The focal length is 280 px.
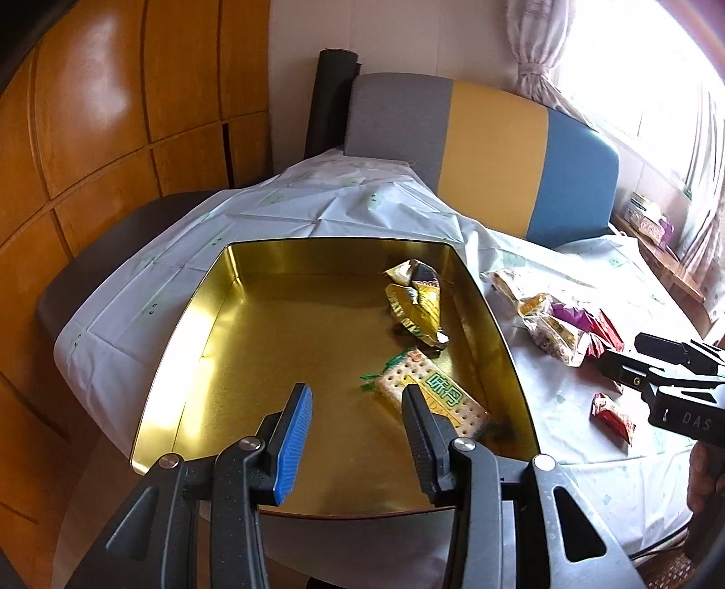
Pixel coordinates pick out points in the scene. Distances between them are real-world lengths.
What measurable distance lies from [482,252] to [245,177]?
3.785 ft

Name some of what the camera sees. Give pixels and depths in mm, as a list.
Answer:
- shiny gold metal tin [271, 344]: 263 mm

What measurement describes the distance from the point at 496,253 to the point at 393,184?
0.865 ft

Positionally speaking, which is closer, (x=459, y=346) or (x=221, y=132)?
(x=459, y=346)

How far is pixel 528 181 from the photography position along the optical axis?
77.9cm

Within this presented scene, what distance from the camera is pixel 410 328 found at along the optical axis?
253 mm

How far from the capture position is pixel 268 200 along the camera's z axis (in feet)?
1.699

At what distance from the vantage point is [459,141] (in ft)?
2.591

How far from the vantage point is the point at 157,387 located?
17.1 centimetres

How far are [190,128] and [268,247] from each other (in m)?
0.863

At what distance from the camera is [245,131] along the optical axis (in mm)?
991

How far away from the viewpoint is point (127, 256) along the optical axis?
396mm

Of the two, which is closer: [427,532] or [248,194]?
[427,532]

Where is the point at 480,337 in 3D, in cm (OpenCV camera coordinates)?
(11.8, 2.0, 24.5)

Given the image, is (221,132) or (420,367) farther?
(221,132)

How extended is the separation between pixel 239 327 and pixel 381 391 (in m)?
0.164

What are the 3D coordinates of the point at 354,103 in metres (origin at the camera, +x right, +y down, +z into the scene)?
(-0.007, -0.804, 0.826)

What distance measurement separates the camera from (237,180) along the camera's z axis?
1.072 metres
